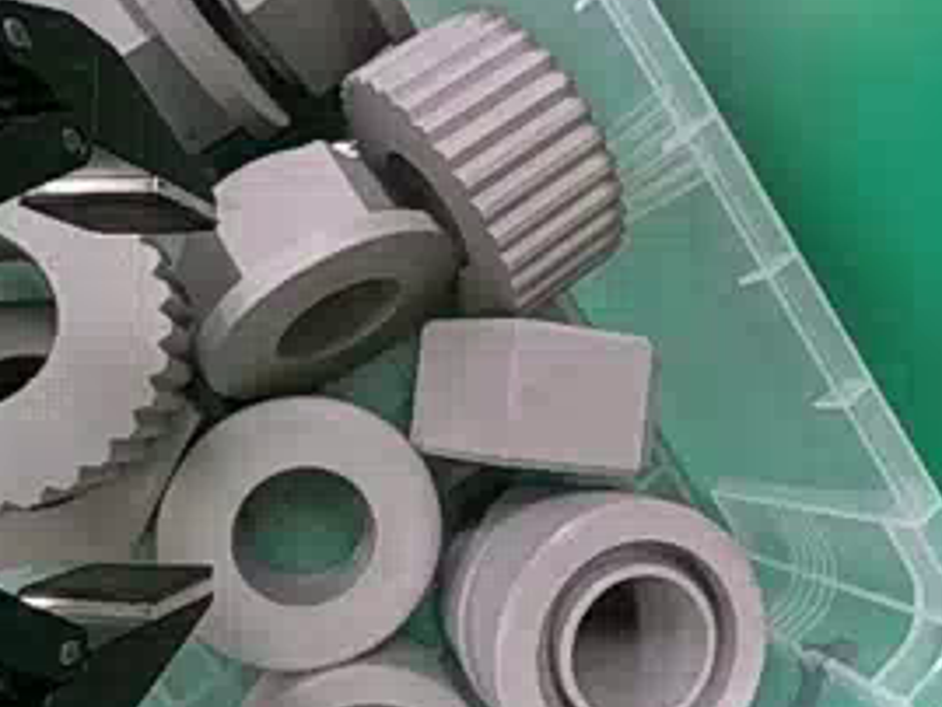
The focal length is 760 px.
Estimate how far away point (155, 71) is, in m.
0.234
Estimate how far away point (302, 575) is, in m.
0.310
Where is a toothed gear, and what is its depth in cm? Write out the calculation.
Location: (471, 117)
Edges: (416, 40), (576, 279)
Size in the image = sqrt((576 - 416)^2 + (279 - 40)^2) = 288 px
Physical size ≈ 9.3 cm
Distance = focal length * physical size / size in the image = 760 * 9.3 / 288 = 24.5 cm
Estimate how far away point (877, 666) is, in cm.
25.6
